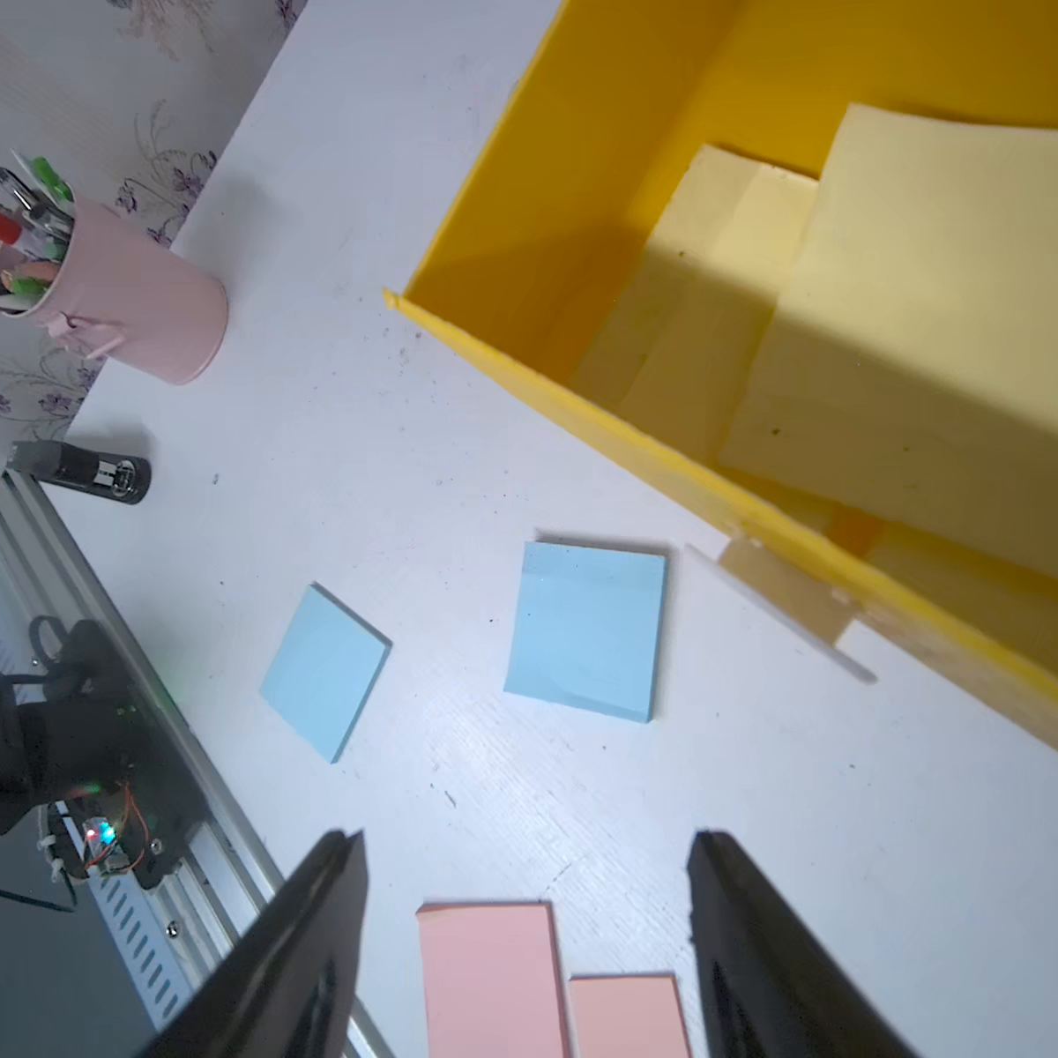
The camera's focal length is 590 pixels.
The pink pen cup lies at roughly 41.3 centimeters from the camera.
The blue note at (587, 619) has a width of 7.5 centimeters.
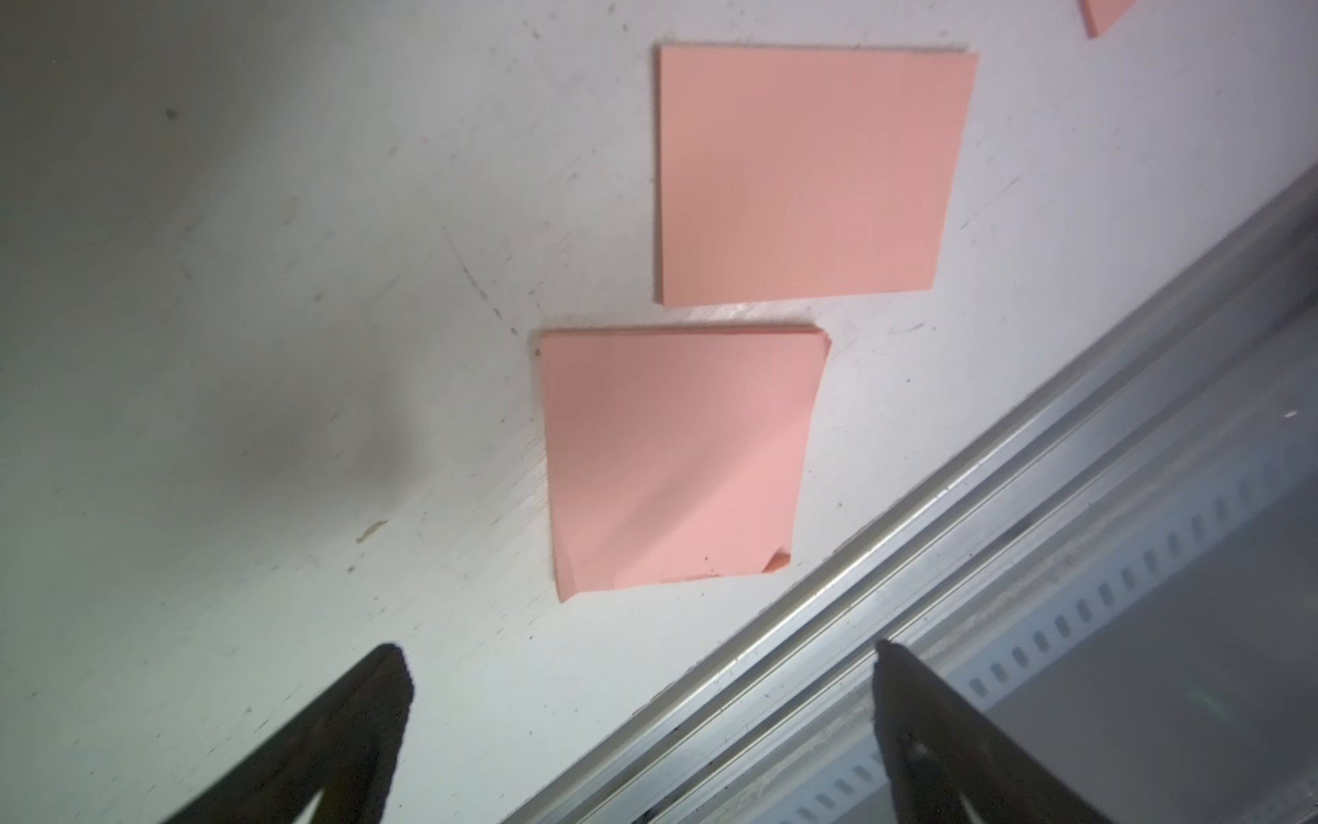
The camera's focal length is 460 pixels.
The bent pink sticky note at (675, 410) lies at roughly 13.1 centimeters from the camera.
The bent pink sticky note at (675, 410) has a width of 7.8 centimeters.
